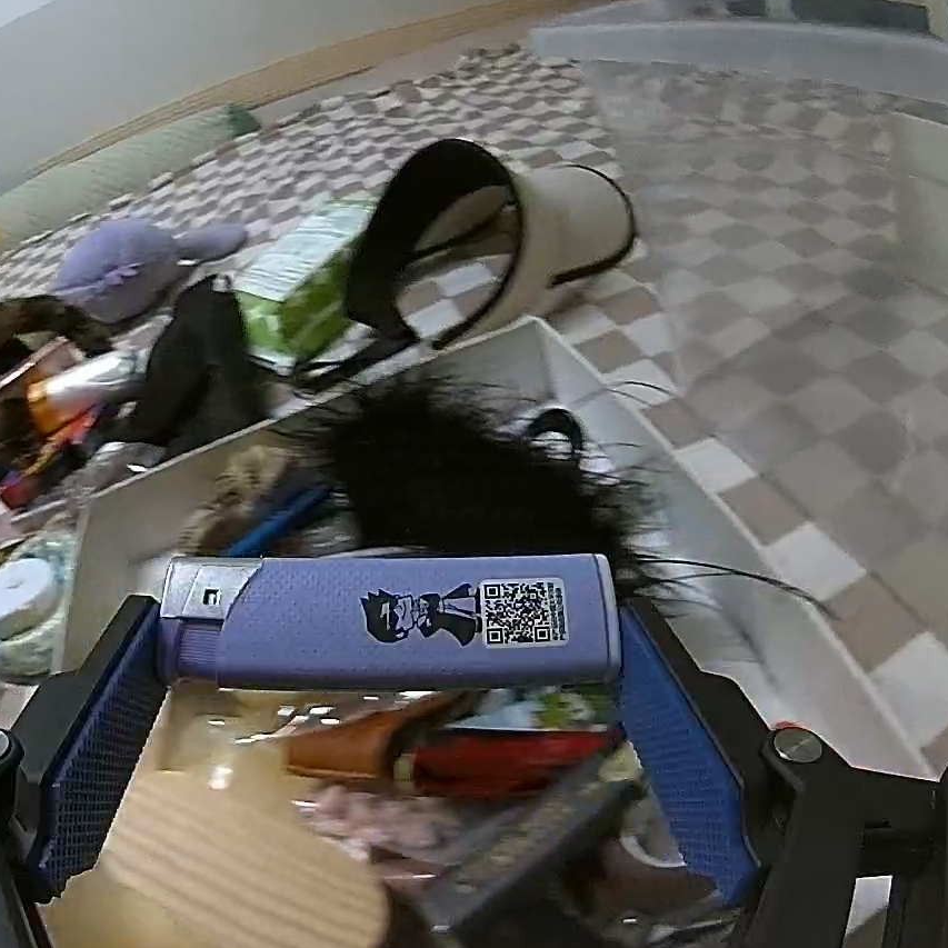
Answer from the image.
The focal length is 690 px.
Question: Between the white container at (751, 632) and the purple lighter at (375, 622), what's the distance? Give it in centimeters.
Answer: 18.1 cm

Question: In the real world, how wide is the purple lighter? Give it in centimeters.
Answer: 2.2 cm

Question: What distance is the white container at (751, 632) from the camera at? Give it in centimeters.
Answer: 22.0 cm

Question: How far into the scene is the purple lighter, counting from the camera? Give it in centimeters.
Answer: 10.7 cm

